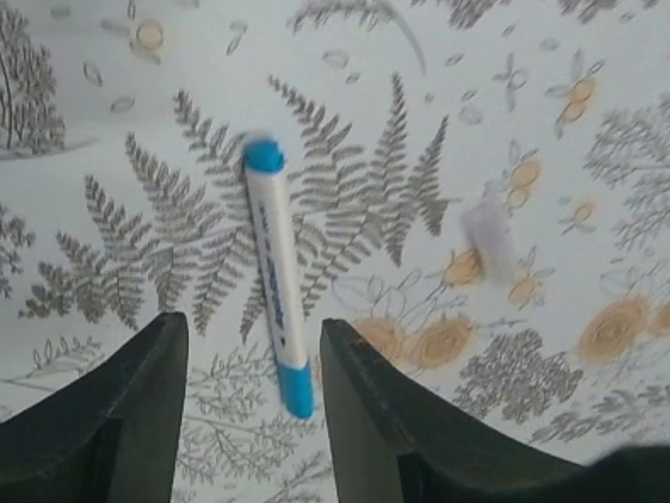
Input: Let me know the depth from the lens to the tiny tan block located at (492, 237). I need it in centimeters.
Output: Looks like 27 cm.
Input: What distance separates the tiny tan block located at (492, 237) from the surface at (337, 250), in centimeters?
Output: About 7 cm, straight-line.
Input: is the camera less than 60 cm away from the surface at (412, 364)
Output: yes
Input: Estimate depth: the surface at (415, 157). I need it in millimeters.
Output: Looks like 242 mm.
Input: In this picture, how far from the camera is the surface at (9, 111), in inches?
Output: I'd say 7 in.
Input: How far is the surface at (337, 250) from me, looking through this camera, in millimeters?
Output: That's 250 mm.
